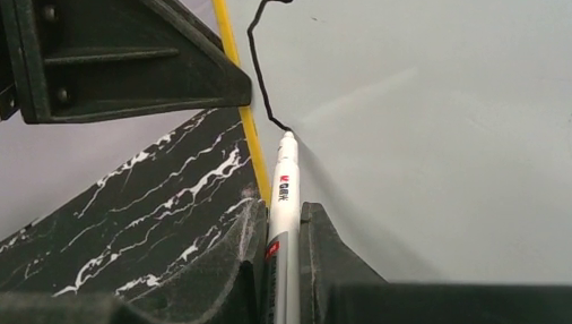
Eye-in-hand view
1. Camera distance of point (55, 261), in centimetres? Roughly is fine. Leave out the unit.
49
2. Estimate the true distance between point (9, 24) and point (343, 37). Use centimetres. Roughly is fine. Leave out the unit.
11
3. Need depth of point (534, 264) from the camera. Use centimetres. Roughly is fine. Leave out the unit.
19
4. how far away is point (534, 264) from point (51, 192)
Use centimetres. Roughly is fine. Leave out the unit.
54
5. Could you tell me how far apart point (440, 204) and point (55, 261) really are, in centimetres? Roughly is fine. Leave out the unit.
42
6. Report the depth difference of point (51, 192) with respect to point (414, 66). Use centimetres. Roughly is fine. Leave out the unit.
41
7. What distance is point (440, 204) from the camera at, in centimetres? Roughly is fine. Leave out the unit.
19
